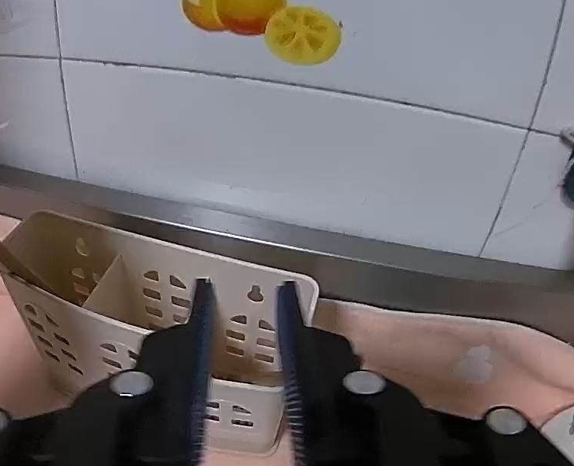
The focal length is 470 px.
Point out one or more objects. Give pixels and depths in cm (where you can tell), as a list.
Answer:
- cream slotted utensil caddy (118,307)
- steel counter ledge (317,237): 34.4 cm

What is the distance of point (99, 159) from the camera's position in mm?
348

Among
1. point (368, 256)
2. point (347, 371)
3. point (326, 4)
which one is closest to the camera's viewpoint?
point (347, 371)

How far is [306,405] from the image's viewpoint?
0.276 feet

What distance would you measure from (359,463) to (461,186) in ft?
0.87

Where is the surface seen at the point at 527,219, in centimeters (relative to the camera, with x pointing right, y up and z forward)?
(17.6, 0.5, 31.3)

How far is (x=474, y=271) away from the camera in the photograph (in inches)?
13.07

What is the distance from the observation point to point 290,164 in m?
0.32

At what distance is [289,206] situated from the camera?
343 millimetres

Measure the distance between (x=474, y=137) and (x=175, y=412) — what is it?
10.40 inches

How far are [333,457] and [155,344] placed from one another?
4.5cm

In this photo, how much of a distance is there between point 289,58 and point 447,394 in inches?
11.57

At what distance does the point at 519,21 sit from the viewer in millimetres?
230

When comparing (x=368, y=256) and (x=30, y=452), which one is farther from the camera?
(x=368, y=256)

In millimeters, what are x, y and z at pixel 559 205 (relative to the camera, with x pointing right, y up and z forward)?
(198, 14, 301)

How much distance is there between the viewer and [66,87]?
31.1 cm

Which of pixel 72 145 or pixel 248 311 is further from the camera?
pixel 72 145

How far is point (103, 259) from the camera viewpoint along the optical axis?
30.1 cm
